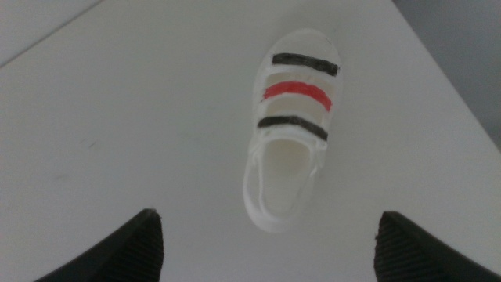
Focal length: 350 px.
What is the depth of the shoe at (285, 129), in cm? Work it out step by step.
Physical size ≈ 4.5 cm
Opposite edges: (253, 123), (327, 138)
Size in pixels = sqrt((327 - 253)^2 + (138 - 123)^2) = 76 px
Depth = focal length * physical size / size in pixels = 350 * 4.5 / 76 = 20.7 cm
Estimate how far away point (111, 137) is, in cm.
25.4
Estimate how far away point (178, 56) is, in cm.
25.7
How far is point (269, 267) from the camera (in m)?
0.239
